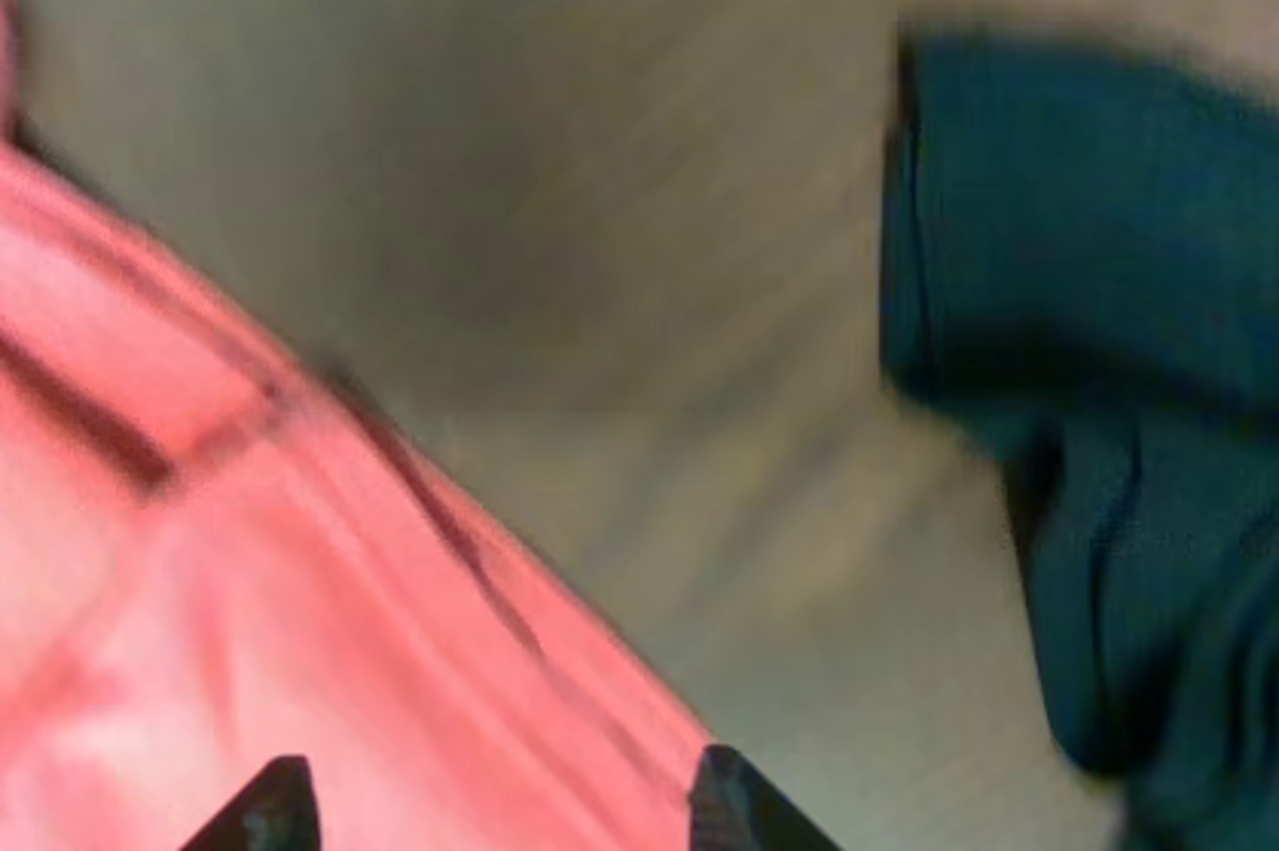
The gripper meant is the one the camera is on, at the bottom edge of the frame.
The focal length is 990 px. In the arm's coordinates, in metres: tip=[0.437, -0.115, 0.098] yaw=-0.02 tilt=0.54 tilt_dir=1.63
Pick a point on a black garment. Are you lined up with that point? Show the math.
Black garment: pixel (1182, 300)
Spot straight below the gripper: (523, 698)
Error right in the picture ≈ 0.127 m
Error up in the picture ≈ 0.078 m
Picture right, in the arm's axes = (cos(yaw), sin(yaw)) = (cos(-0.02), sin(-0.02)) = (1.000, -0.020)
Picture up, in the arm's axes = (-sin(yaw), cos(yaw)) = (0.020, 1.000)
Move = error right × picture right + error up × picture up = 0.127 × (1.000, -0.020) + 0.078 × (0.020, 1.000) = (0.129, 0.075) m
Goal = tip + move = (0.437, -0.115) + (0.129, 0.075) = (0.566, -0.040) m
Length of the move = √(0.129² + 0.075²) = 0.149 m
Lined up (within 0.02 m)? 0.149 ≥ 0.02, so no
